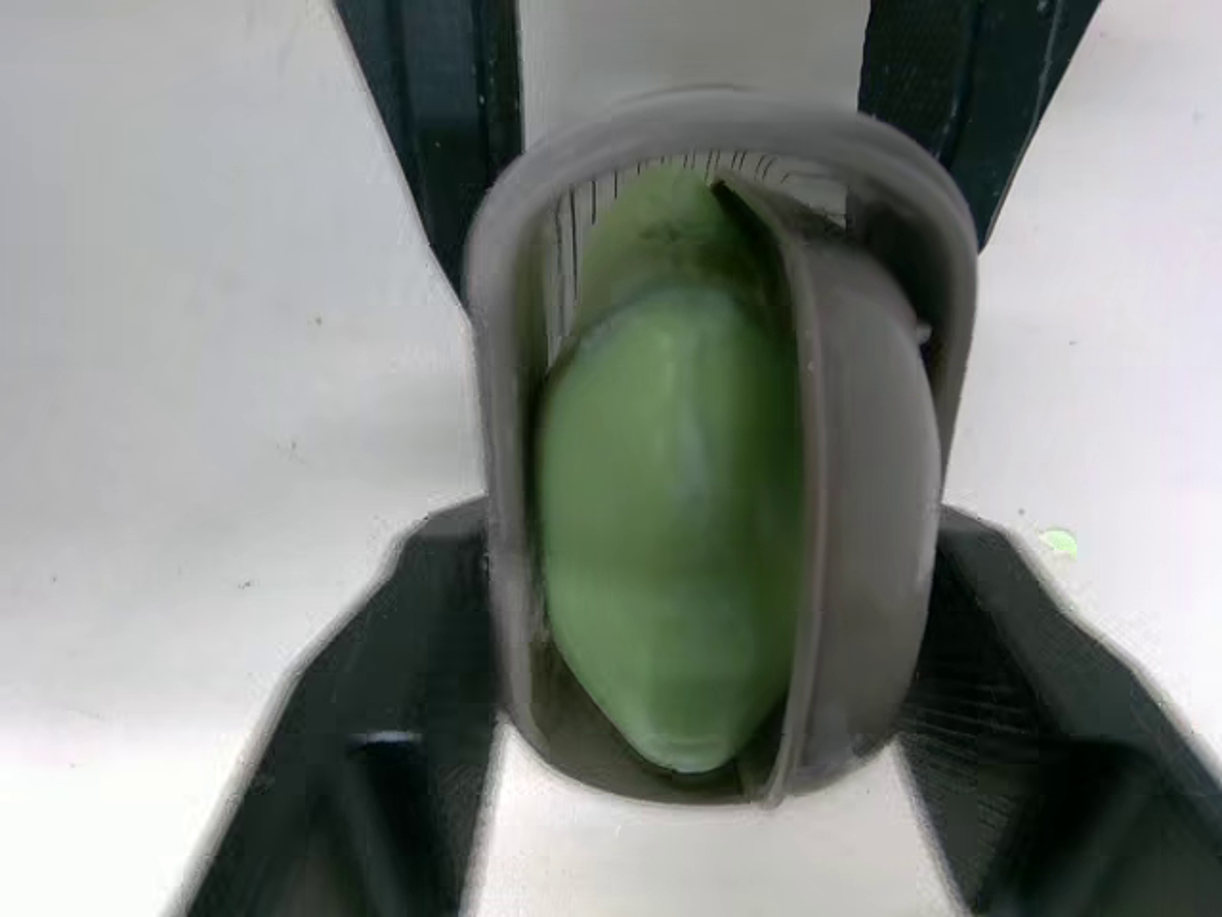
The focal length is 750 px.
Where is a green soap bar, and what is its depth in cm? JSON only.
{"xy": [669, 447], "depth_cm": 5.9}
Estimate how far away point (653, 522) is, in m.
0.06
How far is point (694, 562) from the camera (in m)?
0.06
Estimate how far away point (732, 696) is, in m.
0.07
